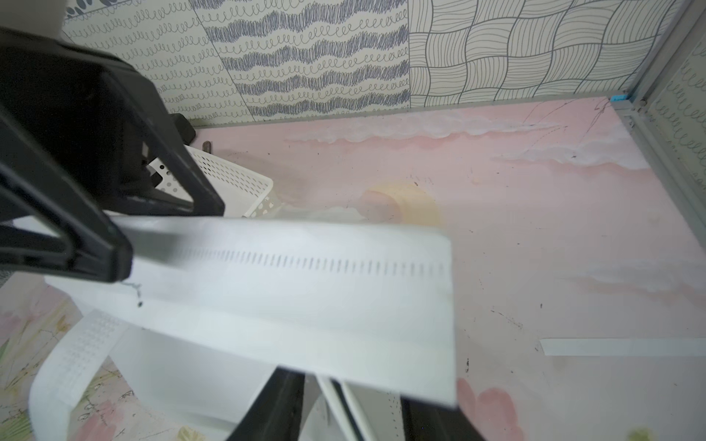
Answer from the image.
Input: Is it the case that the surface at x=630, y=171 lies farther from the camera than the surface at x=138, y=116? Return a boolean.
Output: True
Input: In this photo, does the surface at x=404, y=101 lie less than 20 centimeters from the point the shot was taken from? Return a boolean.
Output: False
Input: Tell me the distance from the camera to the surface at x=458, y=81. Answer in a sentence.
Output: As far as I can tell, the surface at x=458, y=81 is 49 centimeters from the camera.
